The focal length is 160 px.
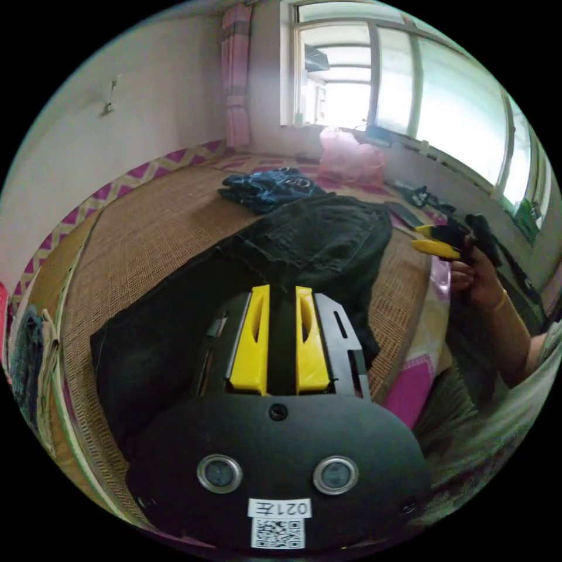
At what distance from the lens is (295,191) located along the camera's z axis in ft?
1.680

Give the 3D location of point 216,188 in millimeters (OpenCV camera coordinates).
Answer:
(-307, -452, 657)

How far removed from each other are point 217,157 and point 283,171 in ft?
4.516

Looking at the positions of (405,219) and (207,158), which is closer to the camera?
(405,219)

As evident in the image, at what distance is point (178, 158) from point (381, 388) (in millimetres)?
2169

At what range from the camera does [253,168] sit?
35.59 inches

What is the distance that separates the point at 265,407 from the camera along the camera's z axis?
48 mm

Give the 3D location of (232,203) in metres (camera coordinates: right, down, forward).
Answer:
(-0.179, -0.294, 0.531)

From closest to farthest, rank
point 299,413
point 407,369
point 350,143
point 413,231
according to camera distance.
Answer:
point 299,413, point 407,369, point 413,231, point 350,143

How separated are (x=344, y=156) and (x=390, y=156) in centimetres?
40.2

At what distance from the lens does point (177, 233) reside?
425mm

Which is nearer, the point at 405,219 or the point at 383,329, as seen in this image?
the point at 383,329

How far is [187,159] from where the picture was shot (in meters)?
1.272

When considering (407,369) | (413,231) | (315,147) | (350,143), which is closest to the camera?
(407,369)

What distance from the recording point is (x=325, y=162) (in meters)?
0.731

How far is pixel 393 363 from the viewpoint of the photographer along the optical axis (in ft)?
0.688

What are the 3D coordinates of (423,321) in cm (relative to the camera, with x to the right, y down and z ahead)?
(27.7, 6.8, 25.5)

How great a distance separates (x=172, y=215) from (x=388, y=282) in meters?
0.717

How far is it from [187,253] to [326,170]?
81.1 cm

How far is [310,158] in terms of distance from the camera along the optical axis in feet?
3.607

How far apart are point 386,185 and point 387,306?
37.58 inches

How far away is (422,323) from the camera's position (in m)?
0.252

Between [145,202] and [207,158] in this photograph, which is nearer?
[145,202]
